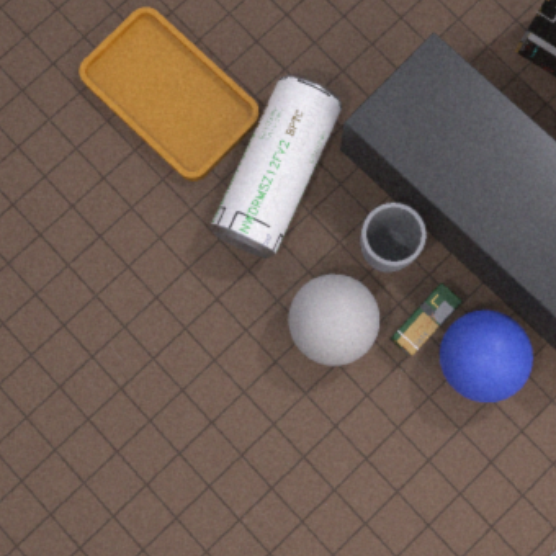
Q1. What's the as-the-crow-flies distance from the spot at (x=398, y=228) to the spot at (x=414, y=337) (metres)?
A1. 0.09

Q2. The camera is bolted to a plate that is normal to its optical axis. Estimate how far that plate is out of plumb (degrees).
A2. 82

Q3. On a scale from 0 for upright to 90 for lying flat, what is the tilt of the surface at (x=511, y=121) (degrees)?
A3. 90

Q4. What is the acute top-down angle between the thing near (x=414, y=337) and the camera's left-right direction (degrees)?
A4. 47

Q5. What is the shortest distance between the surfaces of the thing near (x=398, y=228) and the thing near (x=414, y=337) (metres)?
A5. 0.03

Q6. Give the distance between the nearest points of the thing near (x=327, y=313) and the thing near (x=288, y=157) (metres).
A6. 0.03

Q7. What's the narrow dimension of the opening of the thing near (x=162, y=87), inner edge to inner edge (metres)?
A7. 0.07

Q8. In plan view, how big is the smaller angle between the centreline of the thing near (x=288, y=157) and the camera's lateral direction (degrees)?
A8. 66

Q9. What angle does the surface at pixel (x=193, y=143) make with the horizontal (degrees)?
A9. 0

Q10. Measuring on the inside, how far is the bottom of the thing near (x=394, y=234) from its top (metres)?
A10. 0.06

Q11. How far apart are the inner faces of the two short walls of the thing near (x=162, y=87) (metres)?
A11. 0.12

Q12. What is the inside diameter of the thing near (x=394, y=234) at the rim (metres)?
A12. 0.04

